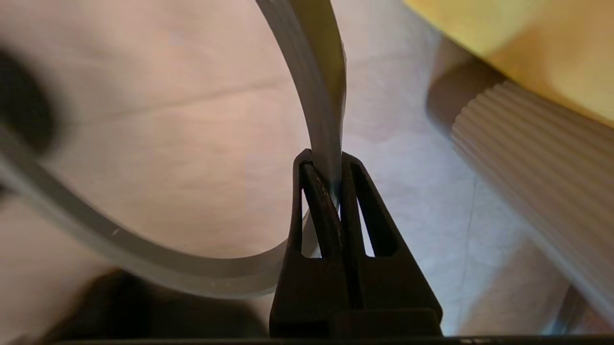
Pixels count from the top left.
What is the distance between the camera and the spot at [541, 51] in cm? Answer in a sentence.
The distance between the lens and the spot at [541, 51] is 23.7 cm.

So which is further, the spot at [212, 74] or the spot at [492, 322]? Answer in a sentence.
Between the spot at [212, 74] and the spot at [492, 322], the more distant from the lens is the spot at [492, 322].

Need depth of the spot at [357, 134] from the camera. Give it in cm. Answer in a sentence.
The z-distance from the camera to the spot at [357, 134] is 48.5 cm.

Give the depth of the spot at [434, 173] relative to the camera. Give it in cm. Answer in a sentence.
Seen from the camera, the spot at [434, 173] lies at a depth of 53.6 cm.

